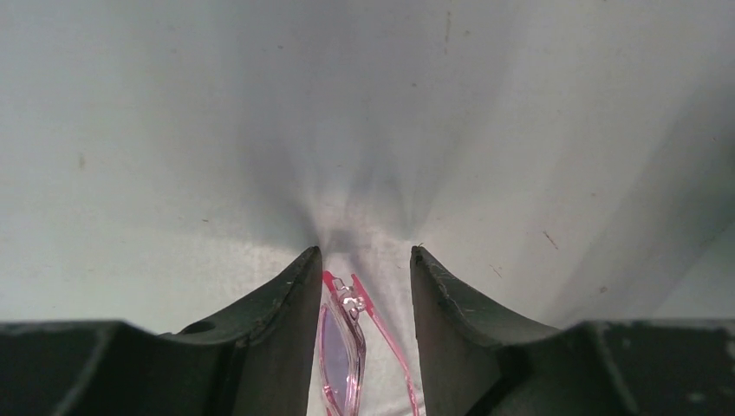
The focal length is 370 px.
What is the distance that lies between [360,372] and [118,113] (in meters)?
0.16

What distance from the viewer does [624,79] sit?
0.448ft

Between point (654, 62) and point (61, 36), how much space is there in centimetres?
19.1

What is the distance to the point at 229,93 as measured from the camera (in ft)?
0.37

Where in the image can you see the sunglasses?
(342,347)

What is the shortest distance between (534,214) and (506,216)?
13 mm

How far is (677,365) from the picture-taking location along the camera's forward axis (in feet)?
0.10

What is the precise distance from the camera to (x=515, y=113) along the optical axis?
5.35 inches

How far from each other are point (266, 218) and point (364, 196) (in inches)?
1.48

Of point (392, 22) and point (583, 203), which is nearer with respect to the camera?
point (392, 22)

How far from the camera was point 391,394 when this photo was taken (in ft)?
0.70

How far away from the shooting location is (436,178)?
14.4cm

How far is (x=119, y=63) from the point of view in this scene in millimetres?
105

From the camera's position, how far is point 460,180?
0.481 ft

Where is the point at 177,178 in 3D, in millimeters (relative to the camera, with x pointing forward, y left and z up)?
(125, 65, 10)

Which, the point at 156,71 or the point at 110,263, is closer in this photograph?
the point at 156,71

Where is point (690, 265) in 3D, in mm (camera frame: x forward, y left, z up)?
(203, -177, -31)

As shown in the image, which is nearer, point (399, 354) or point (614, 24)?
point (614, 24)
